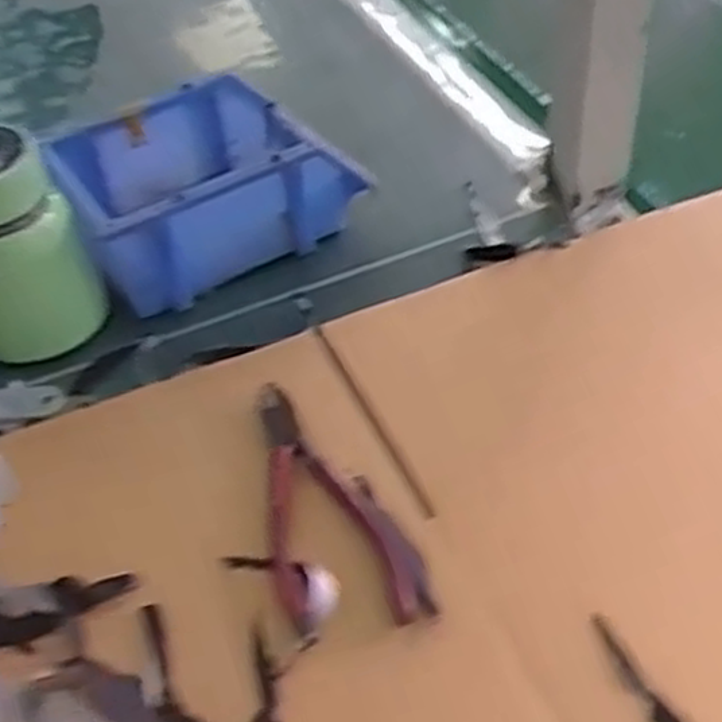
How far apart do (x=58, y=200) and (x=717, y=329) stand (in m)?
0.38

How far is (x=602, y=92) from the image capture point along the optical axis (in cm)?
59.0

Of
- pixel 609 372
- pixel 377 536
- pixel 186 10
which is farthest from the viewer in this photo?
pixel 186 10

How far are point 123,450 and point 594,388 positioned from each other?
261 millimetres

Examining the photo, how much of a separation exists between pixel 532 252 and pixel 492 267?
2.7 centimetres

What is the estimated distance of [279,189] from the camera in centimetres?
61.2

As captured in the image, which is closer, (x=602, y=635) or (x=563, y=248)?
(x=602, y=635)

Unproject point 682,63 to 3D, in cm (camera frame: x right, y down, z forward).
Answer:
(34.1, -31.5, 106.0)

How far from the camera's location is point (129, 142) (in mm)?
663

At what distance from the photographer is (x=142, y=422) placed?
543 millimetres

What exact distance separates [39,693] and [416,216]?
1.280 ft

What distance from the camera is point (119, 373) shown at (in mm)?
590

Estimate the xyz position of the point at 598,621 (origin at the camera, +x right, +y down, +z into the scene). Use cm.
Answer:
(10.6, 11.6, 43.9)

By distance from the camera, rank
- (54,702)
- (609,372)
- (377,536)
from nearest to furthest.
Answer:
(54,702)
(377,536)
(609,372)

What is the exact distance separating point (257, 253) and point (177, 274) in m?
0.05

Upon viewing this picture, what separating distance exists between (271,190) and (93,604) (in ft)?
0.87

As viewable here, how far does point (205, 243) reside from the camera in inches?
23.95

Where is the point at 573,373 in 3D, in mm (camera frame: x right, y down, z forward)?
(125, 8, 587)

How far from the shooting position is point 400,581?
46.0cm

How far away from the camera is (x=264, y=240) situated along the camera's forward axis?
0.63 metres

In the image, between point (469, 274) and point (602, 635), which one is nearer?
point (602, 635)

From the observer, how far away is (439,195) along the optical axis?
0.69 metres

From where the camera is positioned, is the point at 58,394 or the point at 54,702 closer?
the point at 54,702
